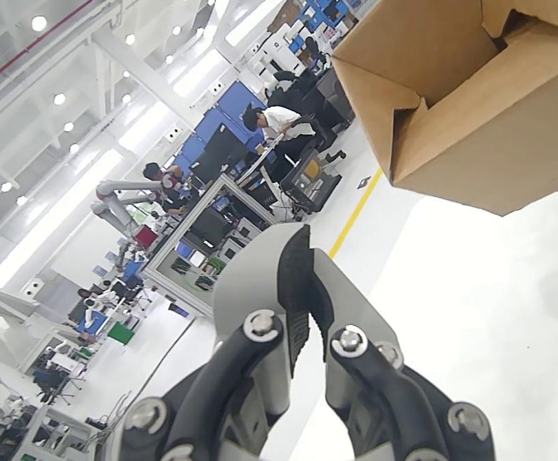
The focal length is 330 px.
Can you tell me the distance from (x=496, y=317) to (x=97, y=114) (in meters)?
8.971

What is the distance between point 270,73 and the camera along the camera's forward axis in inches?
167.57

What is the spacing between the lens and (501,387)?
0.336m

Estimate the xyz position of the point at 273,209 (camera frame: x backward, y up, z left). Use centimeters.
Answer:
(-356.1, 22.2, 5.1)

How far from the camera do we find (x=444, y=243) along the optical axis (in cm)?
56.0

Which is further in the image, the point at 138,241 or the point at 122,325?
the point at 122,325

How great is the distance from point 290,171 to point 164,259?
4.551 feet

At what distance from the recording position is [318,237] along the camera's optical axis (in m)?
2.698

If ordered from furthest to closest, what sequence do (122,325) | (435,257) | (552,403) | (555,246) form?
(122,325) → (435,257) → (555,246) → (552,403)

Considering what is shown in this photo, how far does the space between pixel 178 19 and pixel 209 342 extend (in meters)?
7.563

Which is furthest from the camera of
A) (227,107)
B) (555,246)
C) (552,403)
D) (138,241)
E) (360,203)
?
(227,107)

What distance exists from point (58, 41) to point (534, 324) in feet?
25.249

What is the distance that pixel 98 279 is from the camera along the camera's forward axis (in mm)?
7367

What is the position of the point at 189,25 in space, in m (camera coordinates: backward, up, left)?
(-8.028, 4.779, 2.104)

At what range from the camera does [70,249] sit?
7.324 m

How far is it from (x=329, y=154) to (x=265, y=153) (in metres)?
1.146

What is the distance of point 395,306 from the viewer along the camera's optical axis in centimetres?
55.7

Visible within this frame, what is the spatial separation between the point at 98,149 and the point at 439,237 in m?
8.678

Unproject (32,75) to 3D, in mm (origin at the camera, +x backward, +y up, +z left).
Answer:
(-5837, 2636, 4200)

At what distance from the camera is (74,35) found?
19.584 ft

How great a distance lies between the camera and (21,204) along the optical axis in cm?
757.2

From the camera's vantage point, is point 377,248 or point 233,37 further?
point 233,37

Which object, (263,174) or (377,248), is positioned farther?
(263,174)
